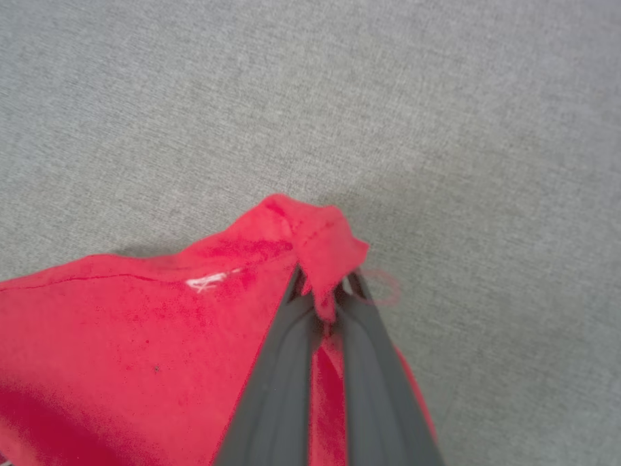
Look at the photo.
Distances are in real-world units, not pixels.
* **Distance (the spot at (162, 109), the spot at (554, 122)):** 7.7 inches
* **camera-to-spot at (46, 283) distance:** 6.4 inches
* **lens-to-spot at (594, 243) distance:** 5.9 inches
* **distance from camera to the spot at (135, 145):** 6.7 inches
* **depth reading for the spot at (483, 106):** 6.2 inches
* **range to the spot at (162, 109):** 6.7 inches
